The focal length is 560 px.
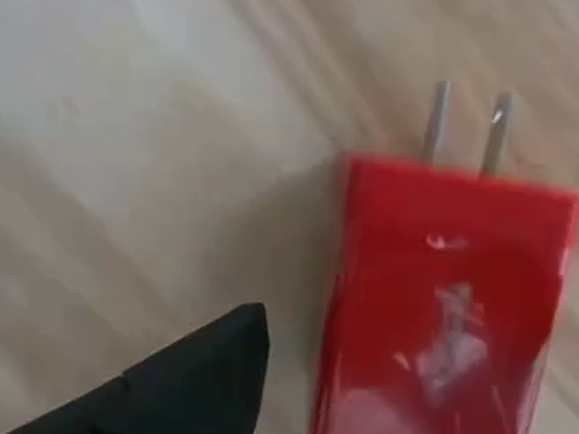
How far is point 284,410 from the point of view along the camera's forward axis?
13.3cm

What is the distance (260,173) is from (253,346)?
0.04 meters

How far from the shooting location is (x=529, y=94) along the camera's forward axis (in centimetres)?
11.9

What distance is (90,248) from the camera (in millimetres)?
127

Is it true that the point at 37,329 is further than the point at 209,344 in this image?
Yes

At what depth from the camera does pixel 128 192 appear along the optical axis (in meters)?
0.12

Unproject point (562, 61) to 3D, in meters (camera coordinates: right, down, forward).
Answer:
(0.061, -0.035, 0.118)

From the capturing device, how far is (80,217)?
12.6cm

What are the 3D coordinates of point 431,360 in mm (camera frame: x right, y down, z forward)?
(26, 27, 101)

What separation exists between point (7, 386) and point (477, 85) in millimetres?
122

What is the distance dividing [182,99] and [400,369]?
0.07 meters

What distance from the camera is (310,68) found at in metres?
0.12

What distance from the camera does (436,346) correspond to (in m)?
0.10

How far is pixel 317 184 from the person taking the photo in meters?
0.12

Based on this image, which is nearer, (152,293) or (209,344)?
(209,344)

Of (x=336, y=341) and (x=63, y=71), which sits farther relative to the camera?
(x=63, y=71)

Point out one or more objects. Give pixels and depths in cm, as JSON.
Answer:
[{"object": "red plug-in charger", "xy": [446, 322], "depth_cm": 9.9}]

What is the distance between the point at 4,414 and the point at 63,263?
3.7 centimetres
